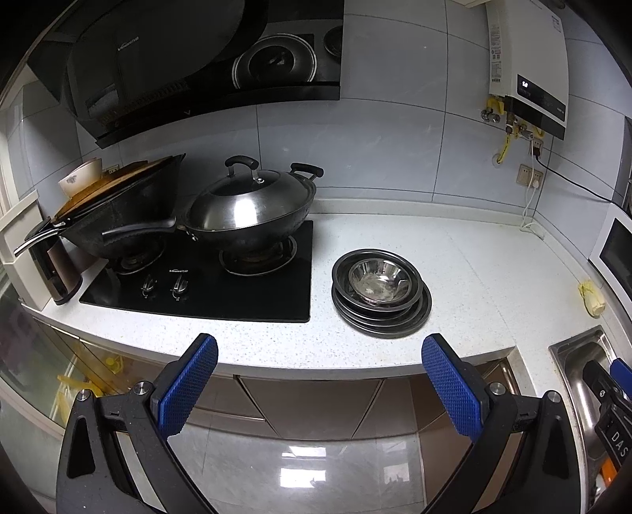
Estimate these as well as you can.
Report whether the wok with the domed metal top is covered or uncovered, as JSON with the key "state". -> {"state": "covered"}
How much more distant from the viewpoint is the black gas hob at (205, 285) than the dark pan at (126, 206), in inches? -> 5.2 inches
The white speckled worktop at (454, 253) is how far from the camera, in inches? -> 24.8 inches
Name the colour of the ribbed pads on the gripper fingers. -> The ribbed pads are blue.
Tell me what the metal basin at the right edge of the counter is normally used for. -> It is a sink, normally used for washing dishes and food.
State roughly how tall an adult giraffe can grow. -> An adult giraffe can grow to about 5.5 metres tall.
Depth reading at the shiny steel bowl at (377, 279), in inches? -> 20.3 inches
